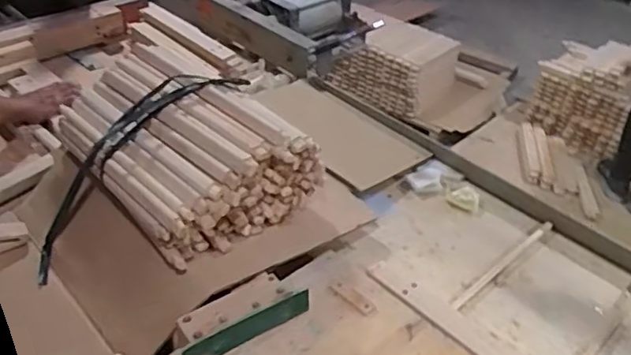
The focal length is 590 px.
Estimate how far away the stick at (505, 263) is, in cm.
111.3
